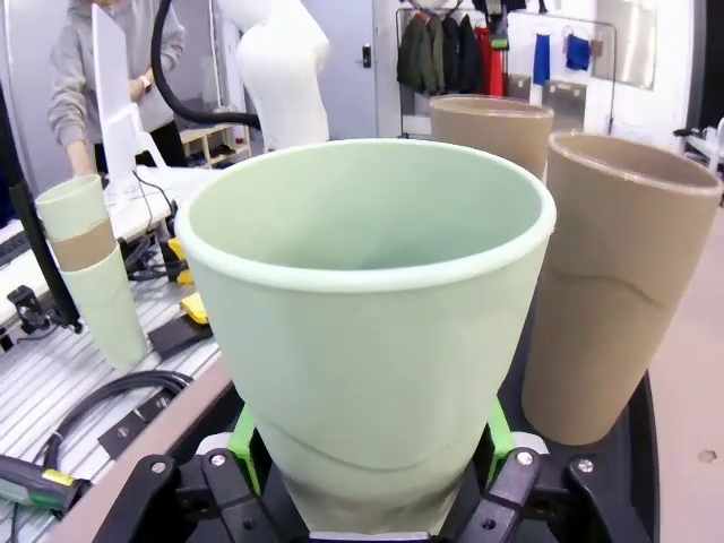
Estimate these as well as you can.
Prompt: Which one's further back, the surface at 39,136 or the surface at 338,60?
Response: That would be the surface at 338,60.

Prompt: Compare the depth of the surface at 518,380 and the surface at 268,503; which is closer to the camera?
Response: That's the surface at 268,503.

Prompt: How far is the surface at 639,104 beyond the surface at 325,166 as seen from the camera? Measure in metres. No need to be exact.
Response: Depth difference is 2.73 m.

Prompt: Depth reading at the surface at 663,304? Measure in metres. No need to be exact.
Response: Approximately 0.14 m.

Prompt: Please estimate how far the surface at 639,104 lies from the surface at 268,503. Measure in metres. No need to be exact.
Response: Roughly 4.07 m.

Prompt: Give an estimate of the distance between the surface at 338,60 and the surface at 325,166. Measure in metres. No need to be exact.
Response: Best guess: 3.93 m.

Prompt: What's the length of the vector from the surface at 518,380 to the surface at 39,136? Measure in metres. No need to be exact.
Response: 2.80 m or so.

